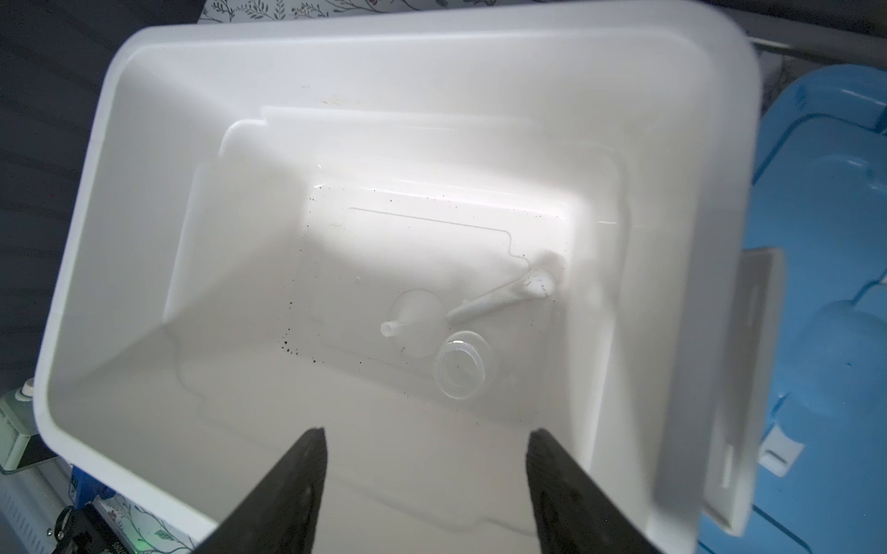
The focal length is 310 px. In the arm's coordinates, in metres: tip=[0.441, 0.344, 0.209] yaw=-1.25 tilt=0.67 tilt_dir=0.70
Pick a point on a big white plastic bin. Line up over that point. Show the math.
Big white plastic bin: at (318, 168)
Spot straight below the gripper: (486, 362)
Offset right in the picture ≈ -0.164 m
Offset up in the picture ≈ 0.184 m
Picture right, in the arm's axes = (cos(yaw), sin(yaw)) = (cos(-1.25), sin(-1.25)) = (0.315, -0.949)
Picture up, in the arm's axes = (-sin(yaw), cos(yaw)) = (0.949, 0.315)
Move = offset right * picture right + offset up * picture up = -0.164 * (0.315, -0.949) + 0.184 * (0.949, 0.315) = (0.123, 0.214) m
Target = tip + move = (0.441, 0.344) + (0.123, 0.214) = (0.564, 0.558) m
Length of the move = sqrt(0.123^2 + 0.214^2) = 0.247 m
Lined up before the move (within 0.02 m)? 0.247 >= 0.02, so no
